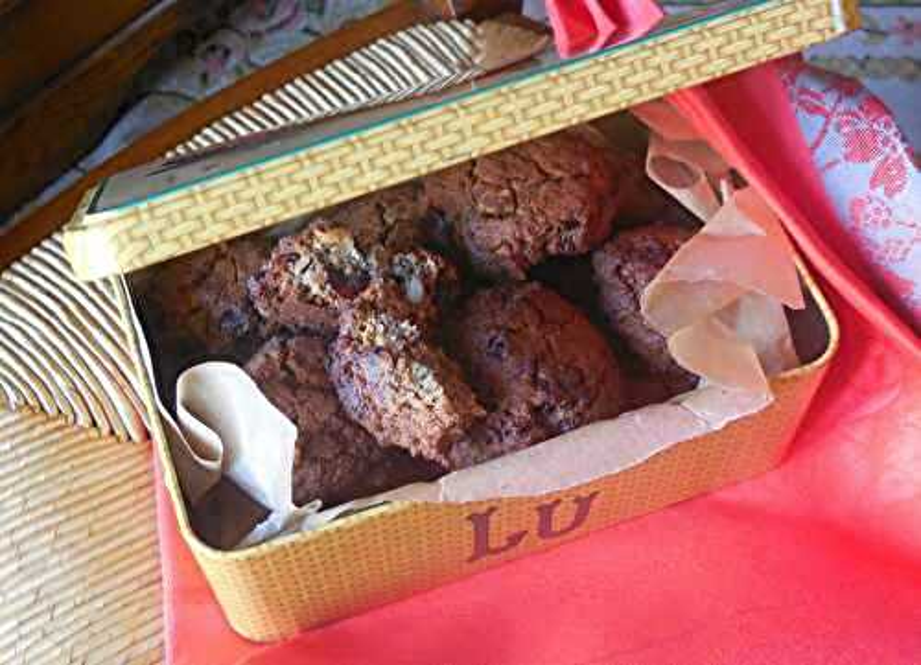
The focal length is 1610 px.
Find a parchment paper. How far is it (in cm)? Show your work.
Position in the image: (678, 304)
Edges: (192, 503), (794, 277)
Size in pixels = sqrt((794 - 192)^2 + (503 - 277)^2) = 643 px
Actual size ≈ 19.5 cm
Distance from the camera = focal length * actual size / size in pixels = 1610 * 19.5 / 643 = 48.8 cm
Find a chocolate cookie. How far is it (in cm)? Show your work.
Position in the image: (341, 277)
Edges: (249, 284), (454, 269)
Size in pixels = sqrt((454 - 249)^2 + (284 - 269)^2) = 206 px
Actual size ≈ 6.4 cm
Distance from the camera = focal length * actual size / size in pixels = 1610 * 6.4 / 206 = 50.0 cm
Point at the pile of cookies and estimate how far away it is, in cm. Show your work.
Position in the image: (441, 314)
Edges: (175, 369), (689, 231)
Size in pixels = sqrt((689 - 175)^2 + (369 - 231)^2) = 532 px
Actual size ≈ 16.8 cm
Distance from the camera = focal length * actual size / size in pixels = 1610 * 16.8 / 532 = 50.8 cm
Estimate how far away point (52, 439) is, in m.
0.58
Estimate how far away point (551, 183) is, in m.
0.52
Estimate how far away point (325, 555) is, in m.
0.47
